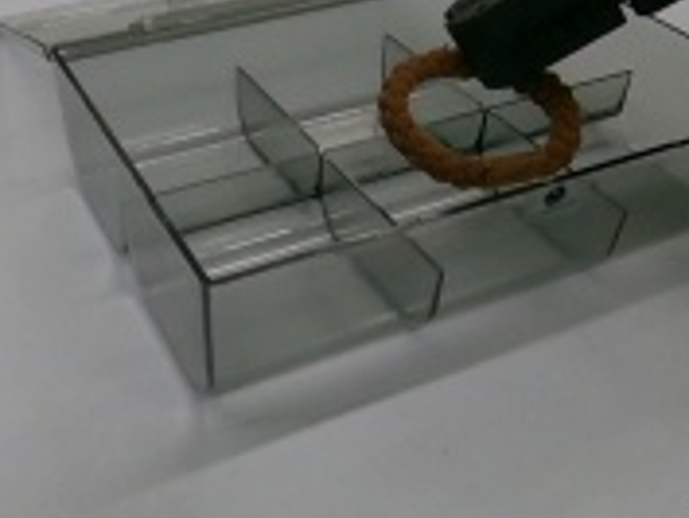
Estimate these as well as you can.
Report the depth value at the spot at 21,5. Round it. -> About 38 centimeters from the camera.
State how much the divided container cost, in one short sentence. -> I can't tell its price from the photo.
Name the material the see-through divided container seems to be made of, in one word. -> Plastic
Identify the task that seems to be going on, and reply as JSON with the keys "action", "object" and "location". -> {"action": "holding a ring, perhaps to place it or pick it up", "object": "orange-brown braided ring", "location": "above a clear divided box"}
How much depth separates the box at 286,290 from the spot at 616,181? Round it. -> My estimate is 4 centimeters.
